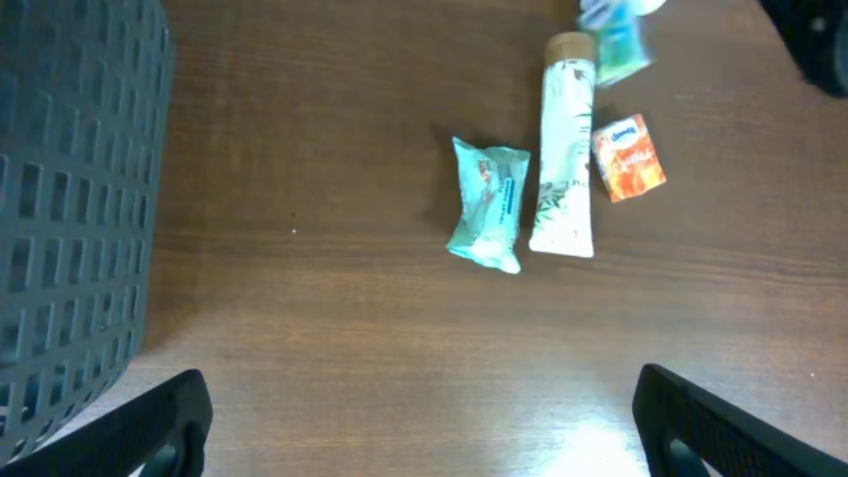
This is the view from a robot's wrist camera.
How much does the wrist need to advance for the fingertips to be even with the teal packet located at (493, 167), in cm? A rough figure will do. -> Approximately 31 centimetres.
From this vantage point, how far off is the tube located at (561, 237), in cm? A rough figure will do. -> Approximately 40 centimetres.
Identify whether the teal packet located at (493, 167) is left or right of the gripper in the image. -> Right.
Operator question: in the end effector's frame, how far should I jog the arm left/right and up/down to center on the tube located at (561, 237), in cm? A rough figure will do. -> Right by 13 centimetres, down by 10 centimetres.
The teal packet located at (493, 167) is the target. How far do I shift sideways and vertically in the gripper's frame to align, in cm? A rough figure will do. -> Right by 6 centimetres, down by 4 centimetres.
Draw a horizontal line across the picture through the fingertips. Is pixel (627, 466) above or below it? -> Below.
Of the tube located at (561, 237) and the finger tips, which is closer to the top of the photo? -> The tube located at (561, 237).
